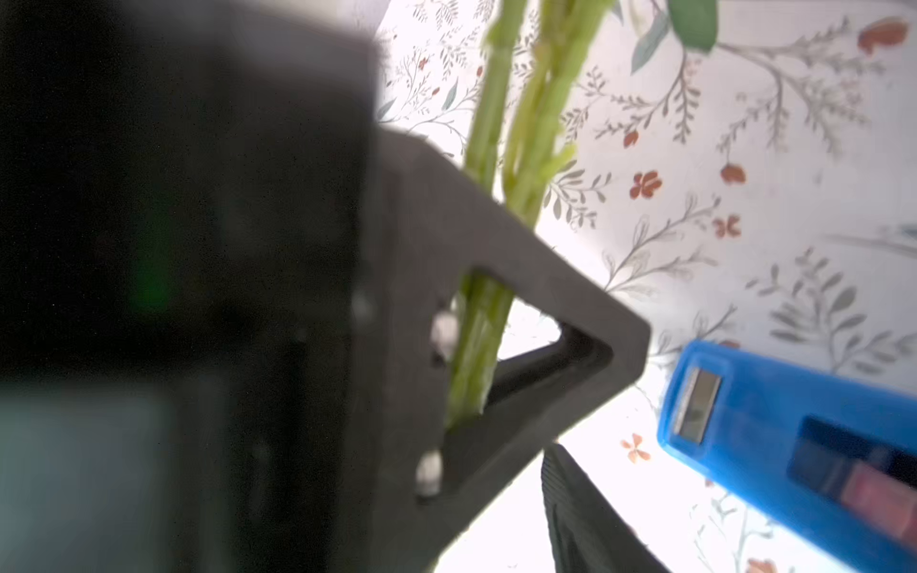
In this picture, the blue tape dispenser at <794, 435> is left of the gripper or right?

right

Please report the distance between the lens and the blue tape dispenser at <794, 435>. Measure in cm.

11.3 centimeters

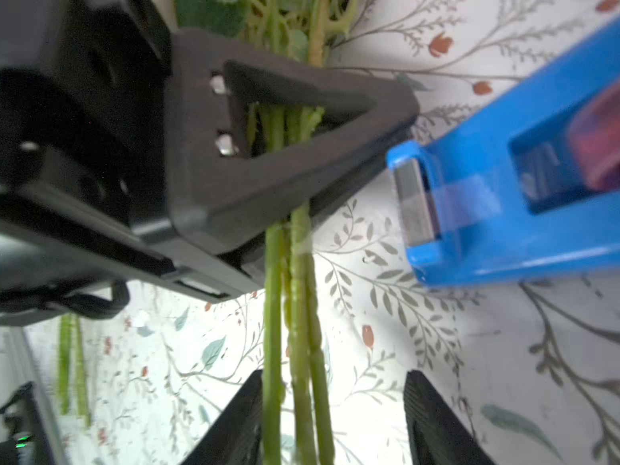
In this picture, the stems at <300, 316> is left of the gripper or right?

left

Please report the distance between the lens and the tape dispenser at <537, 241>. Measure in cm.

7.3 centimeters

